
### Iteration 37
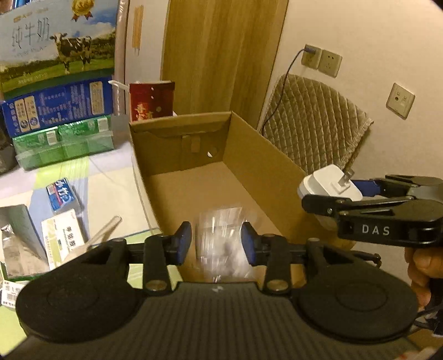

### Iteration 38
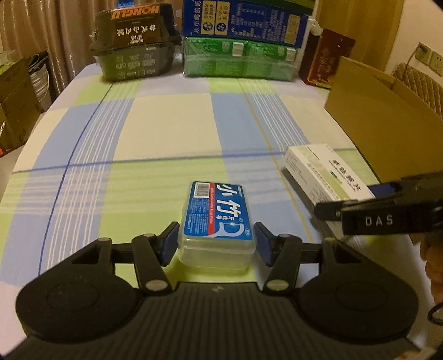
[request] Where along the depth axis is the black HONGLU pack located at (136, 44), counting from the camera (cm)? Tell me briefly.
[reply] 33.2 centimetres from the camera.
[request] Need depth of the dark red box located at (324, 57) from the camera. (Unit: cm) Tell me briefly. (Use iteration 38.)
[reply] 39.9 centimetres, roughly.
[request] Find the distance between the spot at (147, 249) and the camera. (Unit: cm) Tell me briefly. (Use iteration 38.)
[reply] It's about 8.6 centimetres away.
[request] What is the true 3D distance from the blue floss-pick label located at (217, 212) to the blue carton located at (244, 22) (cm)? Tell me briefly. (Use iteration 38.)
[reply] 40.3 centimetres or so.
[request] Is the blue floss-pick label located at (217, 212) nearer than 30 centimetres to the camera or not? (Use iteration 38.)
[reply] yes
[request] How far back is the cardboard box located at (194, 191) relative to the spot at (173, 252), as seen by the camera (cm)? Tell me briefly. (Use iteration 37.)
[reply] By about 30.9 centimetres.
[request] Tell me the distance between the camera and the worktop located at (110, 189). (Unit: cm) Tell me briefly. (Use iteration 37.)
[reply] Depth: 37.4 centimetres.
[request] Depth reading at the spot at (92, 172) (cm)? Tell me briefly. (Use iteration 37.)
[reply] The depth is 39.6 centimetres.
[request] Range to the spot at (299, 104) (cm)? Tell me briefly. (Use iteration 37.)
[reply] Roughly 70.3 centimetres from the viewpoint.
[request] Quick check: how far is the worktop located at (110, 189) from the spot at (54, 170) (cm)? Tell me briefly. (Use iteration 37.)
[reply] It comes to 17.5 centimetres.
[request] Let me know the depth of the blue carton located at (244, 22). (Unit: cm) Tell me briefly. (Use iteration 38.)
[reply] 34.1 centimetres from the camera.
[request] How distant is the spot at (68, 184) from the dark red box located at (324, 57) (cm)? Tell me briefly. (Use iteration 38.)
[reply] They're about 57.7 centimetres apart.
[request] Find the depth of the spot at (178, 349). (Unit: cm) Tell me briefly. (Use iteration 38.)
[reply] The depth is 3.6 centimetres.
